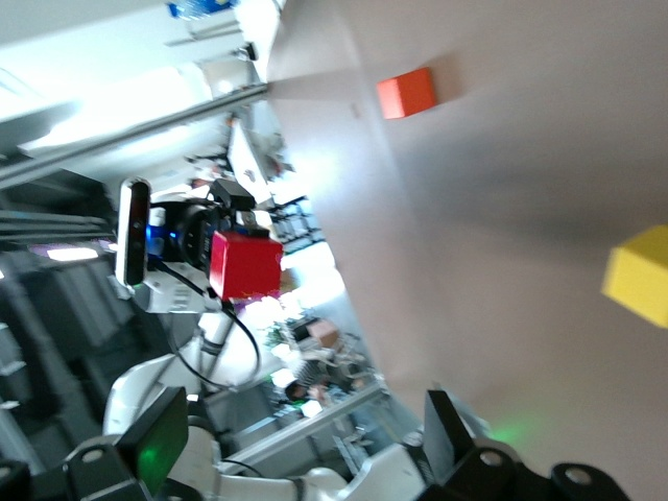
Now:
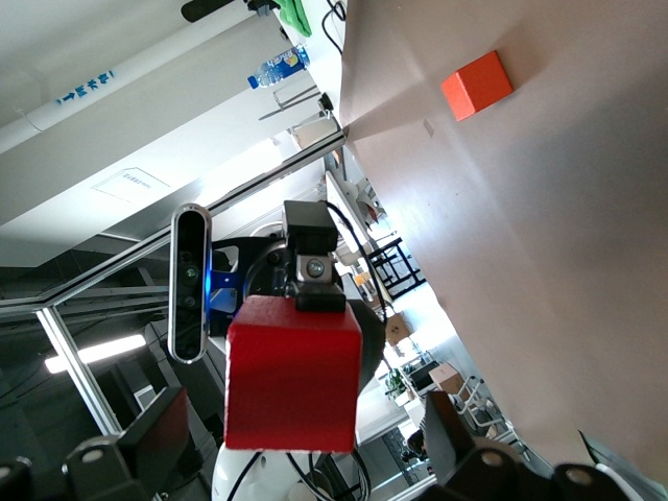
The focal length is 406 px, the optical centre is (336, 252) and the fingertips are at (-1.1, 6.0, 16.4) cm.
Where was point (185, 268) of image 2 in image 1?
[133, 222]
